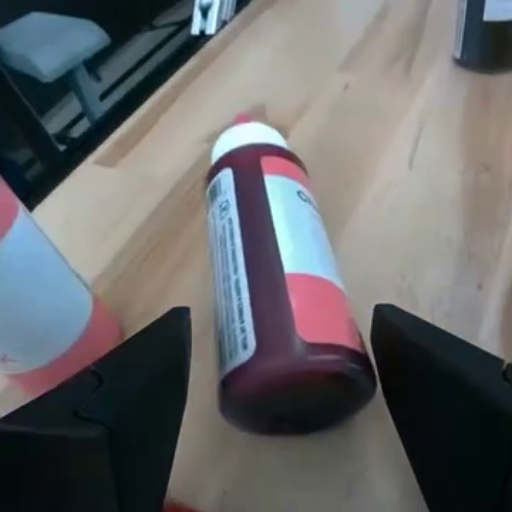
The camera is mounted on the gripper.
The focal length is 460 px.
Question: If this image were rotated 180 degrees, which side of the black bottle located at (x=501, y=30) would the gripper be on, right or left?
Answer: right

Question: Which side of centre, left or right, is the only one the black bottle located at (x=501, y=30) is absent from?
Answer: left

